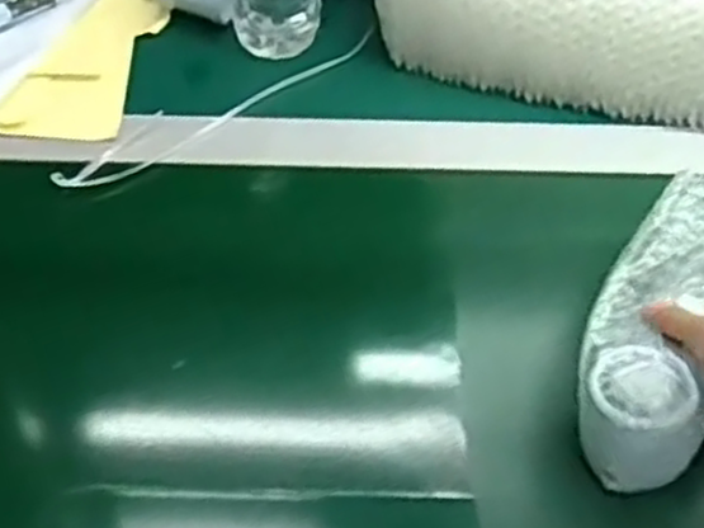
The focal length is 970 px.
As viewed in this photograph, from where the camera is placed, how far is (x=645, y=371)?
0.57 metres

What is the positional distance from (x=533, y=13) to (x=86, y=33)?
32.8cm

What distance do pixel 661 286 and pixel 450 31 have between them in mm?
230

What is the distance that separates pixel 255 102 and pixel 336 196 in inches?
11.40

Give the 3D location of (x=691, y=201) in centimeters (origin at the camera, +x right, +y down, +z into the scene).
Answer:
(20.8, -4.0, 63.8)

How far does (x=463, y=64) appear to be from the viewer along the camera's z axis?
0.73 metres

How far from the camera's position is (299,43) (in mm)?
752

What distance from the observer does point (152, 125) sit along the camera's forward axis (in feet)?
2.26

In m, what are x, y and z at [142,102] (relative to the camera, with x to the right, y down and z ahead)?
(-0.160, -0.123, 0.719)

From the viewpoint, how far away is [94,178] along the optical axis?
670 millimetres

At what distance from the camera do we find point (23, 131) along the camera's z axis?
67.8 centimetres

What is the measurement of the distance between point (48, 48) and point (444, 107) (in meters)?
0.30

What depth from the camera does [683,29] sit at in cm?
68.1

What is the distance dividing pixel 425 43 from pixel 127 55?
0.736 feet

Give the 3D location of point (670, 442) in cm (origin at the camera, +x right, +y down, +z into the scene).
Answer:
(16.8, 9.5, 55.2)

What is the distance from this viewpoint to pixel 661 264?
2.026ft

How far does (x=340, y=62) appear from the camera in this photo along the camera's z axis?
0.75 m
